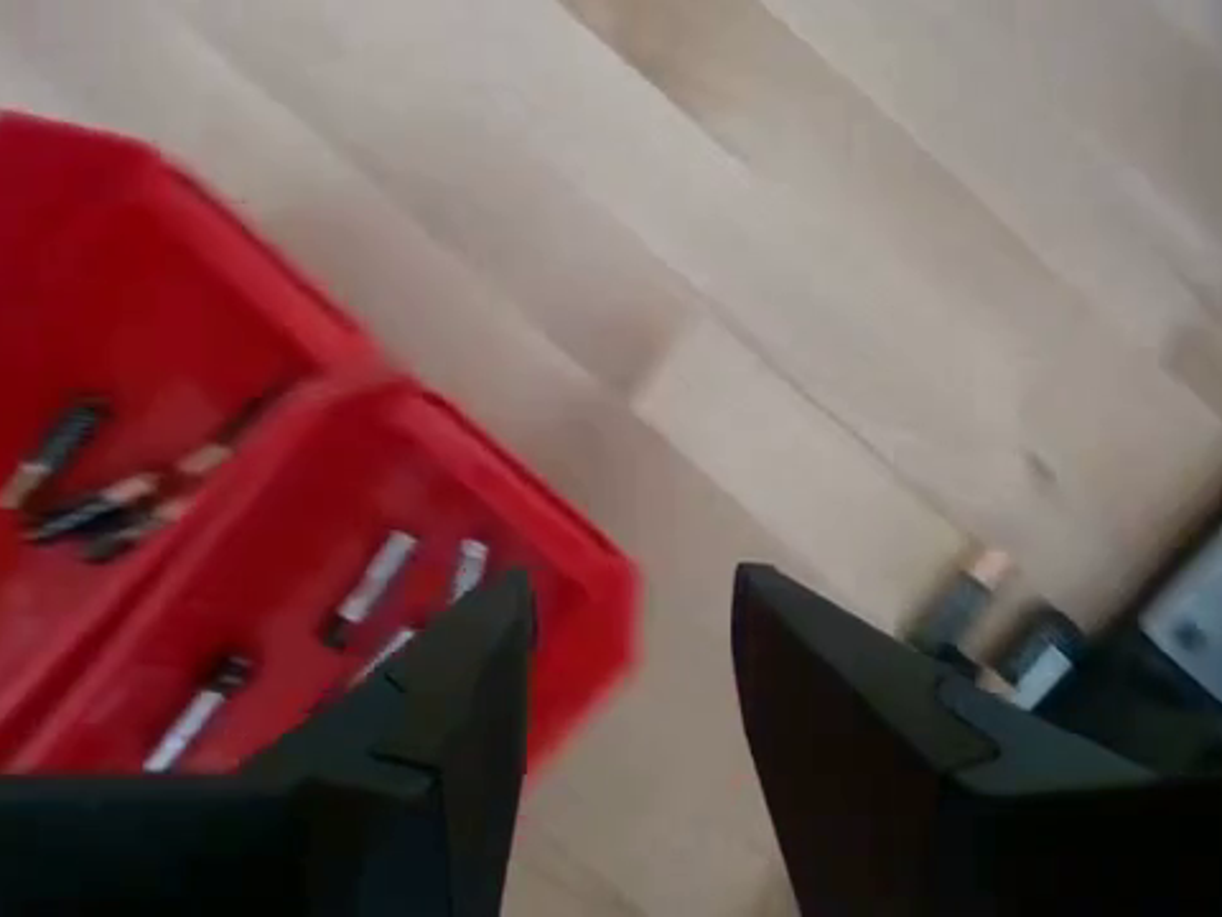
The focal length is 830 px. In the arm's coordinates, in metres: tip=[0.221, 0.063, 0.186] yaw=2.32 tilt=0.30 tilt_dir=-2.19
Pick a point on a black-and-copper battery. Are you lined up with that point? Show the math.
Black-and-copper battery: at (72, 431)
Where the gripper would land: (627, 470)
Offset right in the picture ~ -0.197 m
Offset up in the picture ~ 0.015 m
Picture right, in the arm's axes = (cos(yaw), sin(yaw)) = (cos(2.32), sin(2.32)) = (-0.681, 0.732)
Picture up, in the arm's axes = (-sin(yaw), cos(yaw)) = (-0.732, -0.681)
Move = offset right * picture right + offset up * picture up = -0.197 * (-0.681, 0.732) + 0.015 * (-0.732, -0.681) = (0.123, -0.154) m
Target = tip + move = (0.221, 0.063) + (0.123, -0.154) = (0.344, -0.091) m
Length of the move = sqrt(0.123**2 + (-0.154)**2) = 0.197 m
Lined up (within 0.02 m)? 0.197 >= 0.02, so no
